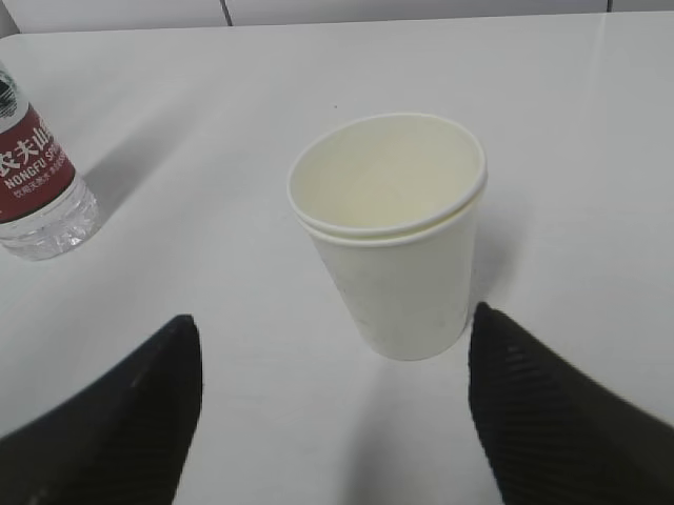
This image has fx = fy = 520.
- If the bottle near (47,204) and the cup were packed in a box in reverse order from how the photo shows them, which side would the bottle near (47,204) be on, right or left?
= right
- Would turning the camera left swing it away from or toward the bottle near (47,204)?
= toward
